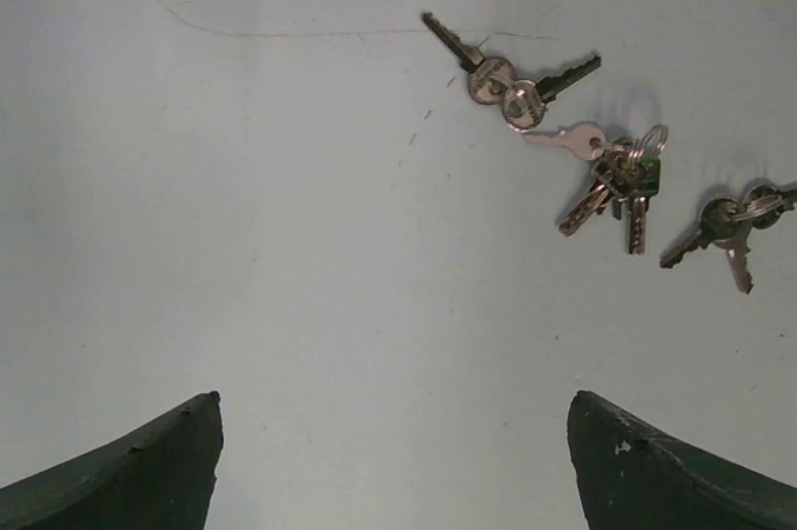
Moving straight along its axis, the tool tip reaches the level of the small silver key at column 583, row 137 after 13.2 cm.
The off-center distance of the small silver key at column 583, row 137 from the gripper centerline is 7.6 cm right.
